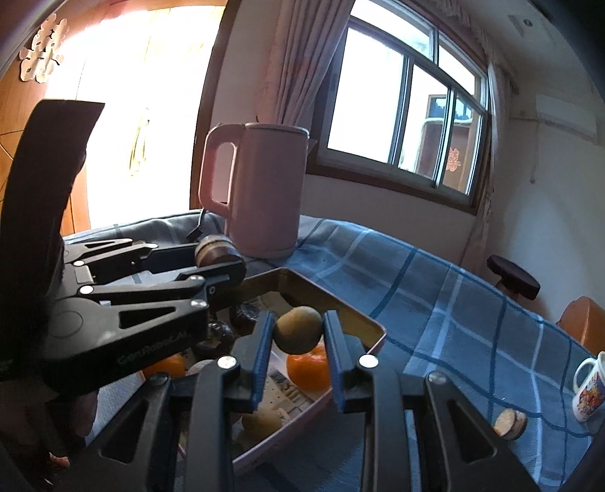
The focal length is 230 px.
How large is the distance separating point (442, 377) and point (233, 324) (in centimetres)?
20.3

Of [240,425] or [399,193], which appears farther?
[399,193]

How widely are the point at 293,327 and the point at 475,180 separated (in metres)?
2.467

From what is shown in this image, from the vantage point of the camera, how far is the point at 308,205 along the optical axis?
1.212 meters

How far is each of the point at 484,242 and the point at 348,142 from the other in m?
1.768

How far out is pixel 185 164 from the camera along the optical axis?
1004 mm

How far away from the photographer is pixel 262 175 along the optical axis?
35.4 cm

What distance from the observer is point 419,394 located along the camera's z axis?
60 mm

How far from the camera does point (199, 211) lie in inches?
19.13

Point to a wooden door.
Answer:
[23, 114]

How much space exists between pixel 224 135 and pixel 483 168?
240.0 centimetres

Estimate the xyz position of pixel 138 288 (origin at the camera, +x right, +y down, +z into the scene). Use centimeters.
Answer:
(-7.3, 1.4, 9.0)

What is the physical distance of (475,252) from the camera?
1820 millimetres

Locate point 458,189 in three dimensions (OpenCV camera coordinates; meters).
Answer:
(1.564, -0.667, 1.739)

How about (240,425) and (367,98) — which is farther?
(367,98)

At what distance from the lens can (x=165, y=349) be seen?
76 millimetres

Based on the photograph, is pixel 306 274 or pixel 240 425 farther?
pixel 306 274

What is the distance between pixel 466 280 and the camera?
0.324m
